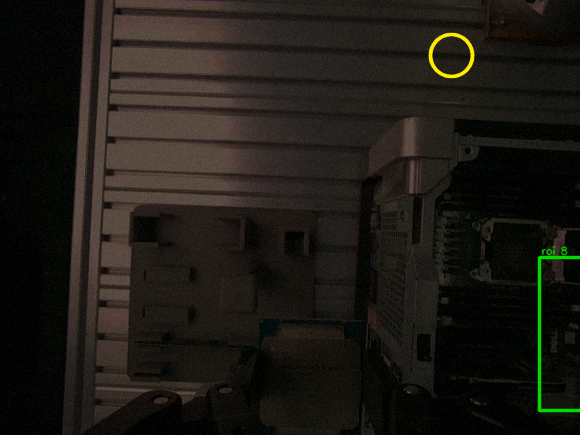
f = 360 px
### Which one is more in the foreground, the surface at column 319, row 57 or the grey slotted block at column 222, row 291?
the grey slotted block at column 222, row 291

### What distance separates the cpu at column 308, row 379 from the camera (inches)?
about 5.9 in

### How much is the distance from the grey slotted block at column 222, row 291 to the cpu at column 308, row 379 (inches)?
about 5.8 in

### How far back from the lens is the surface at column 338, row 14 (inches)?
about 17.0 in

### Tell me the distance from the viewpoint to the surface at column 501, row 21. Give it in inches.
about 16.6 in

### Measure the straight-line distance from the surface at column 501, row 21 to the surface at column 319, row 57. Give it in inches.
about 8.7 in

